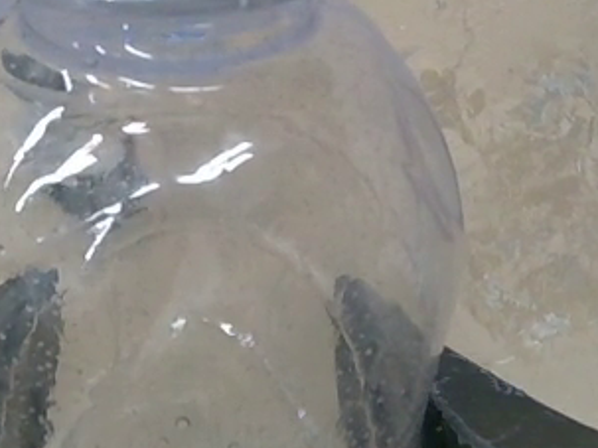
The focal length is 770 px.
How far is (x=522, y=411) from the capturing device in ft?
0.292

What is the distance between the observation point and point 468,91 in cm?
53.8

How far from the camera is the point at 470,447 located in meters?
0.076

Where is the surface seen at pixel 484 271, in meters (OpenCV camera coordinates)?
(0.105, 0.026, 0.453)

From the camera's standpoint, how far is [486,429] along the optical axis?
0.270 feet

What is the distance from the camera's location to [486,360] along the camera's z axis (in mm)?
421

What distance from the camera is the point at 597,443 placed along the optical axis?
0.262 feet

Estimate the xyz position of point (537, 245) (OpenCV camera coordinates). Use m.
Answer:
(0.138, 0.012, 0.461)

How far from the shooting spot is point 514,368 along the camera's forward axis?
0.418 metres

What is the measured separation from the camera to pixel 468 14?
58.6cm

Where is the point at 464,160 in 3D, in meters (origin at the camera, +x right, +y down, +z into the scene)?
(0.106, -0.041, 0.502)

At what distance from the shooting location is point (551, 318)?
0.434 m
